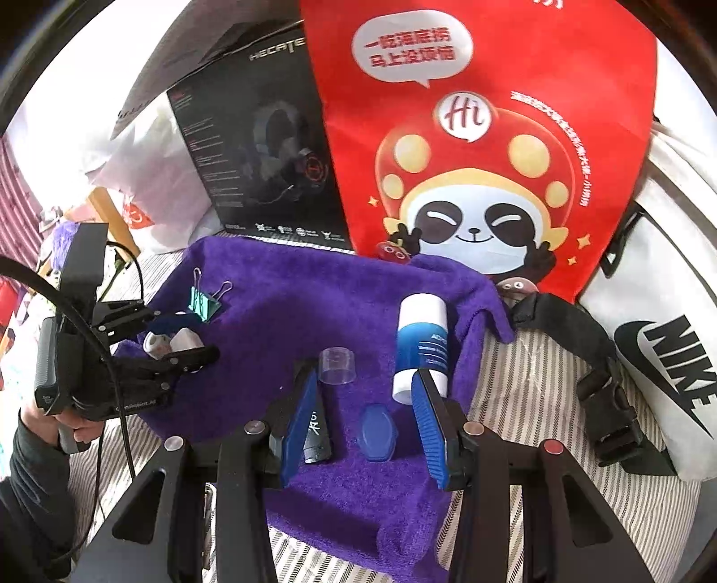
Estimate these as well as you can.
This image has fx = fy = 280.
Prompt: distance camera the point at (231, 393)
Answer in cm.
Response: 20.4 cm

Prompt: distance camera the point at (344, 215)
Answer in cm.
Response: 25.9 cm

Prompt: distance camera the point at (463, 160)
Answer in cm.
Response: 15.5 cm

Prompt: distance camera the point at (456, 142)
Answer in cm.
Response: 14.8 cm

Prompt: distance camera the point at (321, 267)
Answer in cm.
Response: 24.8 cm

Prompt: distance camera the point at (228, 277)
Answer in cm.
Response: 29.0 cm

